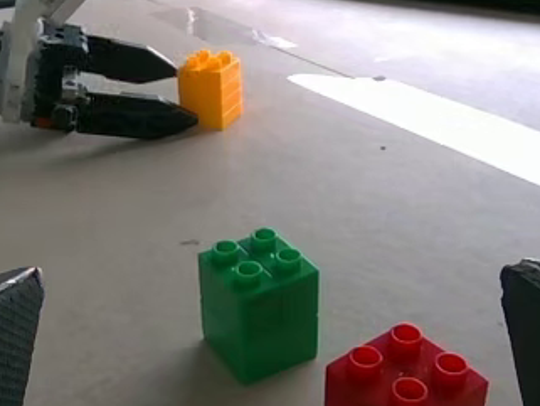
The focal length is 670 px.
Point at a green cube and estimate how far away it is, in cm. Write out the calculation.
Position in the image: (258, 283)
Opposite edges: (256, 231), (265, 376)
Apparent span = sqrt((265 - 256)^2 + (376 - 231)^2) = 145 px
True span ≈ 4.9 cm
Depth = focal length * true span / apparent span = 670 * 4.9 / 145 = 22.6 cm
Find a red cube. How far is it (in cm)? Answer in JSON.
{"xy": [404, 401], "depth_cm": 16.1}
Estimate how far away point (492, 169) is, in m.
0.342
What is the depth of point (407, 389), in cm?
16.8
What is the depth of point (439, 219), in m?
0.305
